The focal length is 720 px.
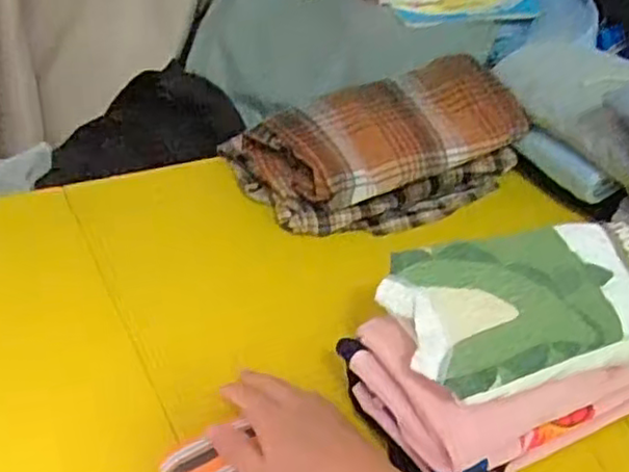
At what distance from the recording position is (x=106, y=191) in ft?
2.498

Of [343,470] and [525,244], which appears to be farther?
[525,244]

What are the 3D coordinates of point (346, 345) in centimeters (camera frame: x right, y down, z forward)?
(2.3, 7.7, 50.5)

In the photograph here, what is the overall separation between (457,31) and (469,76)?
0.191 meters

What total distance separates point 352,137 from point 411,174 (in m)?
0.070

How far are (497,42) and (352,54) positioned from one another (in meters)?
0.190

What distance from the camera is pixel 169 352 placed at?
57.7 centimetres

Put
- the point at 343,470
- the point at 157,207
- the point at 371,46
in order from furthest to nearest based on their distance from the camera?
the point at 371,46
the point at 157,207
the point at 343,470

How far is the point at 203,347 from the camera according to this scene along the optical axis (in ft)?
1.910

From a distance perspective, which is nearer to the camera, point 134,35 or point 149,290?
point 149,290

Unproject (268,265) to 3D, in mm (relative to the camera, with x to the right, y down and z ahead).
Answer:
(-42, 27, 671)

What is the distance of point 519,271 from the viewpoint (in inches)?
19.17

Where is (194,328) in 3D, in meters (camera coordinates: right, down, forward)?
(-0.098, 0.076, 0.601)

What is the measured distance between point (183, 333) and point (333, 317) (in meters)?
0.122

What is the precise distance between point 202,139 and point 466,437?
1.948 feet

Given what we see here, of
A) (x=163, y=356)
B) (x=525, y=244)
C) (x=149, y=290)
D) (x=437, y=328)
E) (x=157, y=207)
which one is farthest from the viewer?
(x=157, y=207)

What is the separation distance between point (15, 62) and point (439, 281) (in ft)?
2.838

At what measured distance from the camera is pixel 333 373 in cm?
54.6

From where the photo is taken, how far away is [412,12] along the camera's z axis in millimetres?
998

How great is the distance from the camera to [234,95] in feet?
3.188

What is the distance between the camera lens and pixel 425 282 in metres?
0.484

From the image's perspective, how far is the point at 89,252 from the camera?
679mm

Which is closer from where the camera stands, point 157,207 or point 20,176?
point 157,207
